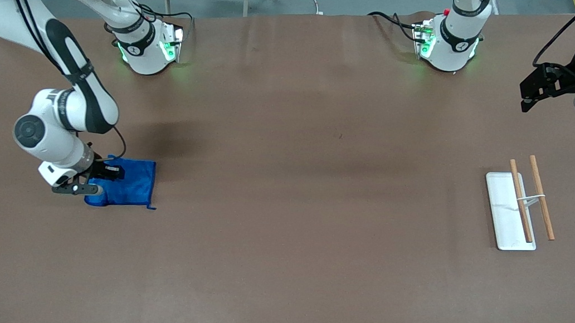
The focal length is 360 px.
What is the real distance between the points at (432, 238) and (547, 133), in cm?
54.4
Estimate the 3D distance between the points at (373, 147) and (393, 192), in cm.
16.7
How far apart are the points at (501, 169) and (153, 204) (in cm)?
110.1
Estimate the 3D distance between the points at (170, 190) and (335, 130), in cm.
56.8
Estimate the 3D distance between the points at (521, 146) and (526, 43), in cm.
42.8
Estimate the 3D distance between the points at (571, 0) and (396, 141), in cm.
224.9
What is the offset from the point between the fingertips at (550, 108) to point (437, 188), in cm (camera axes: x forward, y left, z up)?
49.3, 0.6, -14.5
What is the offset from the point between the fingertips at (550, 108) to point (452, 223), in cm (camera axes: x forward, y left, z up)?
45.5, -2.6, -25.0
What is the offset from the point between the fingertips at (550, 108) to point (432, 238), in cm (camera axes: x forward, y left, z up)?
44.5, 3.8, -29.2
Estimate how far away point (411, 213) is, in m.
1.108
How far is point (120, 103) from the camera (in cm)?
126.9
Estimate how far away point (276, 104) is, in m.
1.246
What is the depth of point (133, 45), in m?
1.170
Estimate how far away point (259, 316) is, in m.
1.011
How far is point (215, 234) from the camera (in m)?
1.102
